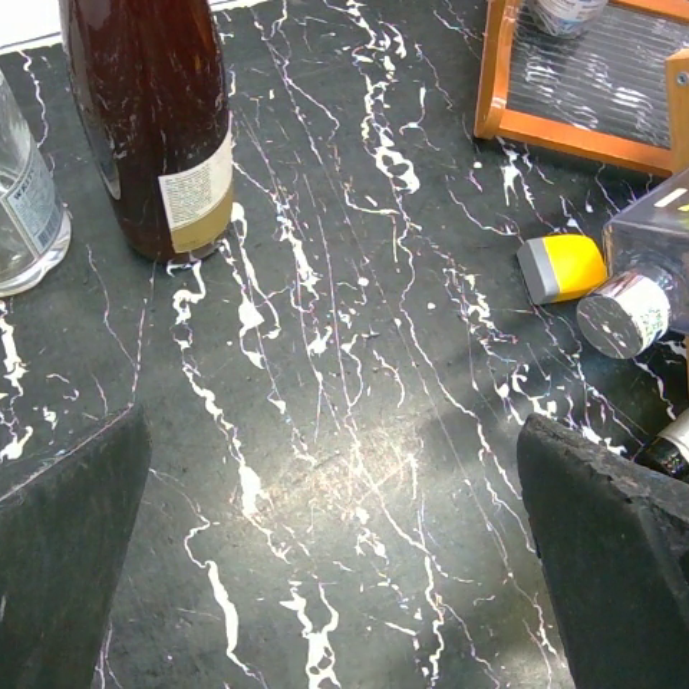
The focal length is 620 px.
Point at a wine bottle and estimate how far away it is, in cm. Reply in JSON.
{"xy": [141, 46], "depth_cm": 25.0}
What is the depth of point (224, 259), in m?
0.413
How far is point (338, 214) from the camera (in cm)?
43.7
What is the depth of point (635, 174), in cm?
48.5
